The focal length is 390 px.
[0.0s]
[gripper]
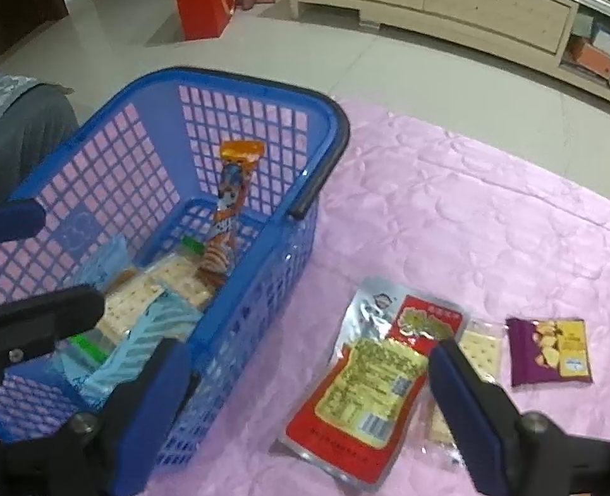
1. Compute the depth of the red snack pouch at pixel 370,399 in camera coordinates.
23.6 cm.
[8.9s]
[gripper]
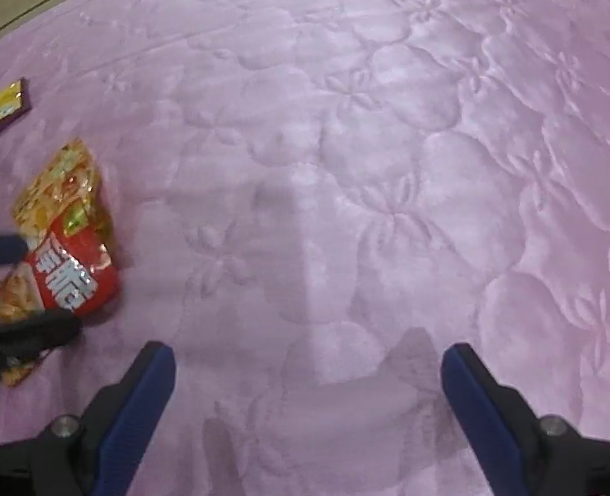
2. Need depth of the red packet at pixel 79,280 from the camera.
15.3 cm.
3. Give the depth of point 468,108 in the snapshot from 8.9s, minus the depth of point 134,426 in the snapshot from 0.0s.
10.4 cm.
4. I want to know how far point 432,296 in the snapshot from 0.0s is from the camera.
26.8 cm.
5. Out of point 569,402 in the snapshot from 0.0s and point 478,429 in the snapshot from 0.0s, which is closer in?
Point 478,429 in the snapshot from 0.0s.
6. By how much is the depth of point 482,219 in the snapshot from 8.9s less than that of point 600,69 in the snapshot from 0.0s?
84.2 cm.
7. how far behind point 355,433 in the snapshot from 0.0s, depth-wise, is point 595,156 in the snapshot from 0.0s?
72.6 cm.
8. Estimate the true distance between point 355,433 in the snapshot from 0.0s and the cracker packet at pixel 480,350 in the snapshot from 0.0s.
10.2 cm.
